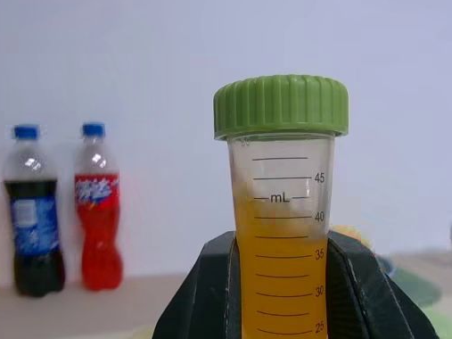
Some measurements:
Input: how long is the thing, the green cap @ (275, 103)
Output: 3.2 centimetres.
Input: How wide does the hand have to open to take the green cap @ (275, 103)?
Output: 1.2 centimetres.
